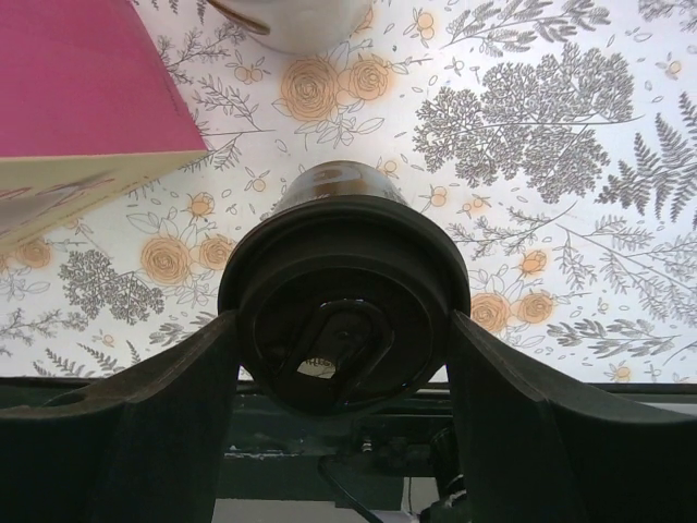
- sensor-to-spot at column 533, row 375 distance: 9 cm
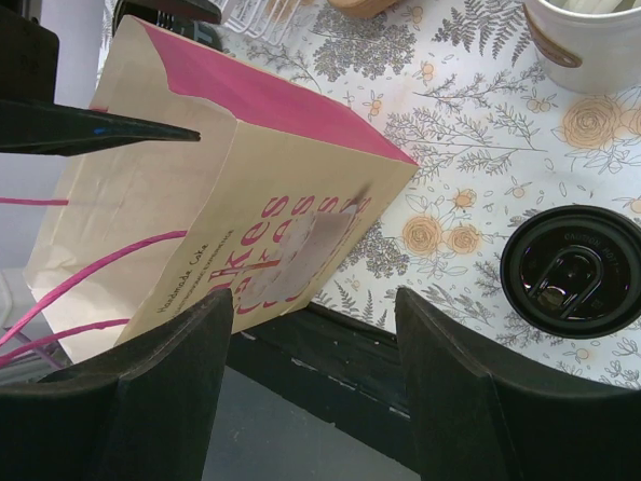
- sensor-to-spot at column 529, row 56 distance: 37 cm
